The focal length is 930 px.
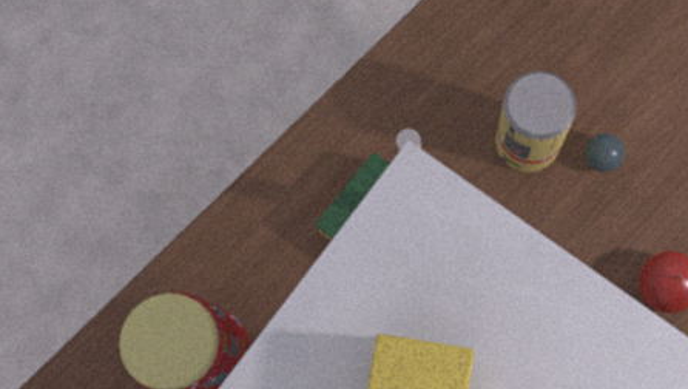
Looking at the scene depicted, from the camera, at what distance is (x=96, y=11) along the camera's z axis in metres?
1.93

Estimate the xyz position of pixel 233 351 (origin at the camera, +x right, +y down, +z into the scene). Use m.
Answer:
(-0.100, 0.143, 0.853)

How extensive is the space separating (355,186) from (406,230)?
0.27 meters

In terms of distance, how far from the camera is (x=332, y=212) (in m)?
0.92

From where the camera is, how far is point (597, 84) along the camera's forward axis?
959 millimetres

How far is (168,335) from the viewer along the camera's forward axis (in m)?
0.80

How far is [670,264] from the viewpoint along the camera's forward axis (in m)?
0.86

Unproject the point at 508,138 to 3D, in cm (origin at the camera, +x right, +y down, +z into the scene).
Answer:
(15.6, -5.3, 87.3)

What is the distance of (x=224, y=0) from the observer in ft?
6.25

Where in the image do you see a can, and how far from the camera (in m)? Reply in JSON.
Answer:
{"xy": [534, 121], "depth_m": 0.831}

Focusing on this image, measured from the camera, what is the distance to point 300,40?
187.0cm

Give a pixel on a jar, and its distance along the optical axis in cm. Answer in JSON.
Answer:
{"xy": [181, 345], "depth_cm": 79.8}

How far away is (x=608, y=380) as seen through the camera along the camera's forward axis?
24.27 inches
